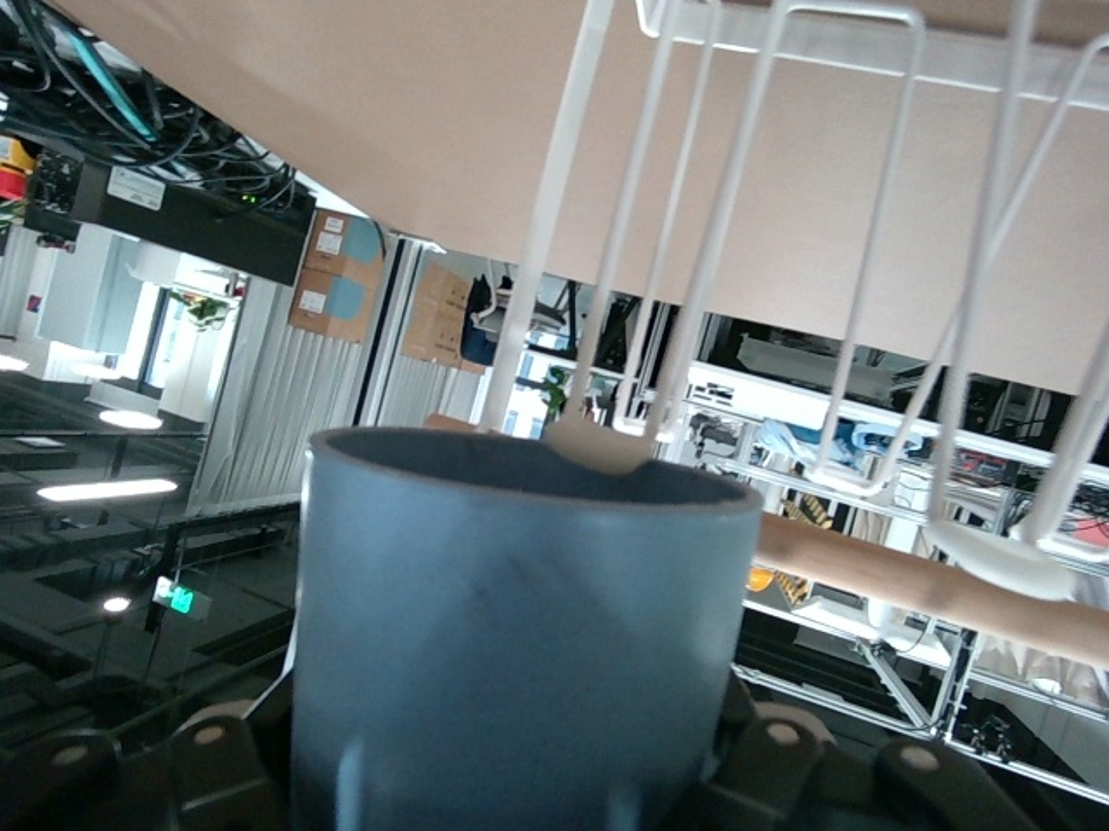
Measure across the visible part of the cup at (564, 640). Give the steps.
Actual size ≈ 7.4 cm
Edges: (296, 625), (733, 650)
Size in the image = √((733 − 296)² + (650 − 625)²) = 438 px
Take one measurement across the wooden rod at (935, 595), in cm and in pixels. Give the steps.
Actual size ≈ 1.3 cm
Edges: (929, 616), (944, 564)
Size in the image = √((944 − 929)² + (616 − 564)²) = 54 px
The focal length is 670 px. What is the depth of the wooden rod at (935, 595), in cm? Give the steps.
Depth = focal length × actual size / size in the image = 670 × 1.3 / 54 = 16.1 cm
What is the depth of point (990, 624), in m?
0.155
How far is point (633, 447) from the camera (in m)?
0.150
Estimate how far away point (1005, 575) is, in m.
0.115
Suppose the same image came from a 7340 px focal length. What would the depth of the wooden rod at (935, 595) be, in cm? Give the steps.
Depth = focal length × actual size / size in the image = 7340 × 1.3 / 54 = 176.7 cm
